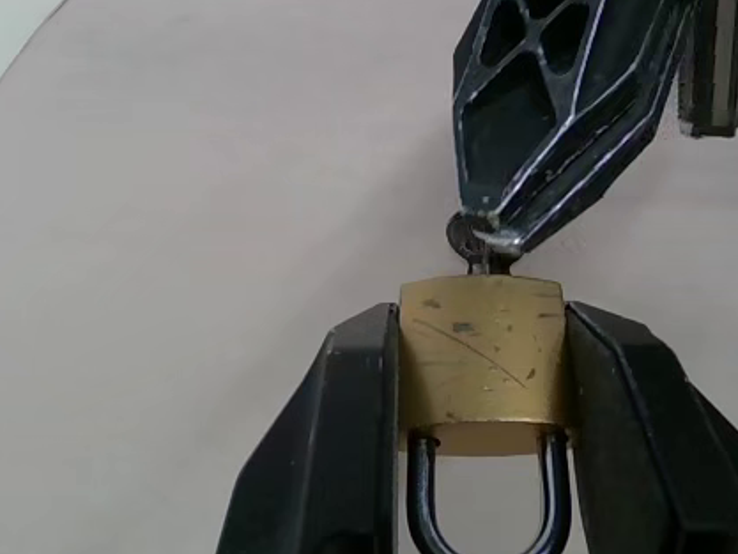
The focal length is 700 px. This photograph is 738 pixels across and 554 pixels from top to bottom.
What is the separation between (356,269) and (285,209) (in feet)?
0.143

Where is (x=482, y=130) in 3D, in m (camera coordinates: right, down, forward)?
(0.015, -0.020, 0.094)

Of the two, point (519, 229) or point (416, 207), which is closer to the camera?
point (519, 229)

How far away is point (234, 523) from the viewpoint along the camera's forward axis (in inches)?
2.57

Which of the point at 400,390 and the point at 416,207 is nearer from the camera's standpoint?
the point at 400,390

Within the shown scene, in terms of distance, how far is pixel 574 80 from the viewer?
8.8cm

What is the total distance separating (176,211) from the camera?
28.4 cm

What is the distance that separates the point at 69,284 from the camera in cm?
26.3

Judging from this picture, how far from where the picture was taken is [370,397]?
0.077 meters

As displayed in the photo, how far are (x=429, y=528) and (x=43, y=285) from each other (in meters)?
0.218

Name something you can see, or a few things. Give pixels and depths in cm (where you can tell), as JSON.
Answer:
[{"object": "silver shackle", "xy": [487, 538]}, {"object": "small silver key", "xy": [473, 238], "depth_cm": 9.7}, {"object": "brass padlock", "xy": [480, 360], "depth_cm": 9.0}]

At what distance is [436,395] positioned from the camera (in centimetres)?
9.0

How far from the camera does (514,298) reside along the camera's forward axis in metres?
0.097

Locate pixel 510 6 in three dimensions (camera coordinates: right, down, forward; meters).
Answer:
(0.020, -0.038, 0.096)

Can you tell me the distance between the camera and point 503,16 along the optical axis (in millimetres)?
97

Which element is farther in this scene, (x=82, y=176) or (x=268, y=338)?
(x=82, y=176)

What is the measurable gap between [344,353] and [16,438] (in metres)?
0.176

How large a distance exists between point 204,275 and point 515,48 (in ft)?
0.623
